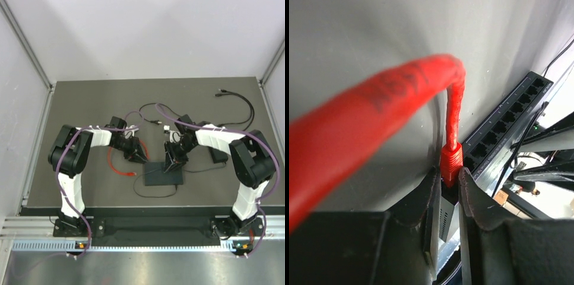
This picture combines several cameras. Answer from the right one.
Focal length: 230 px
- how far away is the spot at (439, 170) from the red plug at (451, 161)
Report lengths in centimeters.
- 1.4 centimeters
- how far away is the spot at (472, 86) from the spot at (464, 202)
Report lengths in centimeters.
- 6.4 centimeters
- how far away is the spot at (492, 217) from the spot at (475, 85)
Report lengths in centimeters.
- 7.7 centimeters
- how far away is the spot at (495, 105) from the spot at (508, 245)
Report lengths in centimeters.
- 16.3 centimeters
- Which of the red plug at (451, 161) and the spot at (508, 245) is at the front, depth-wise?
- the spot at (508, 245)
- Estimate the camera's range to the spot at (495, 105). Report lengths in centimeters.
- 18.5 centimeters
